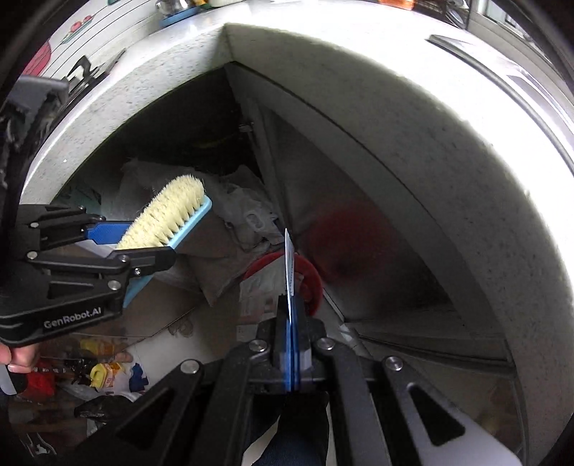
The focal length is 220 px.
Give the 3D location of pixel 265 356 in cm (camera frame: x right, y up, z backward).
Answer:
(-0.9, -4.3, -7.7)

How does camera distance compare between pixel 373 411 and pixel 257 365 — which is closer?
pixel 373 411

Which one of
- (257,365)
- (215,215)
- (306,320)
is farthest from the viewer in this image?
(215,215)

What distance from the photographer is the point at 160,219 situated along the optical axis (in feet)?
0.450

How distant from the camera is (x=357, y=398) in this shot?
5.0cm

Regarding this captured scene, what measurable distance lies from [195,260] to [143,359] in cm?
64.2

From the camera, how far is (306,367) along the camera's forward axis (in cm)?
6.9

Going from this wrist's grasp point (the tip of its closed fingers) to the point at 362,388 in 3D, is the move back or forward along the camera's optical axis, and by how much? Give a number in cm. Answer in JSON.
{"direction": "back", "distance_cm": 7.5}

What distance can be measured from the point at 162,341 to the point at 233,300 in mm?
416

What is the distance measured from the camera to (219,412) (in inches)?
1.77

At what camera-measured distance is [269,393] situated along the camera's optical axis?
6.4 centimetres

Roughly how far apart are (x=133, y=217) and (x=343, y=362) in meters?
0.475

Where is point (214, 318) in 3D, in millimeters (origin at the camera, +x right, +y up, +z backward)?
(-292, -290, -798)

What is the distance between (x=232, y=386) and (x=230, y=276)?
0.668 metres

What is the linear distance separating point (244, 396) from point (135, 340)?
87.4 cm

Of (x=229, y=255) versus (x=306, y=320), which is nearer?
(x=306, y=320)

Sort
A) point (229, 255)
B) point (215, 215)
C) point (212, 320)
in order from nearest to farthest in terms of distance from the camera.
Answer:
point (215, 215), point (229, 255), point (212, 320)

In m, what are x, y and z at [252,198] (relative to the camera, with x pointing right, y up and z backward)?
(-0.091, 0.117, -0.539)

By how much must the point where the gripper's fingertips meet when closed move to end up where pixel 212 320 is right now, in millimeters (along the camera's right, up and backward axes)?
(-304, -265, -668)

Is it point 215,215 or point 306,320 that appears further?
point 215,215

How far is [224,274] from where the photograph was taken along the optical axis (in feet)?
2.283

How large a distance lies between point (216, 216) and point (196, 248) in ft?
0.339

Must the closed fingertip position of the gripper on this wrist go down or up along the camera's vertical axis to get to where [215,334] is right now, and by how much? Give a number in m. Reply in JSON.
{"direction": "down", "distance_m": 0.316}

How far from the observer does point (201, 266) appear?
687 mm

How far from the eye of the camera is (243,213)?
0.555 m

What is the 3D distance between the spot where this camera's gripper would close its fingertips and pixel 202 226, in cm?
45.6

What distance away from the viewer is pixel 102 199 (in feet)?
1.122
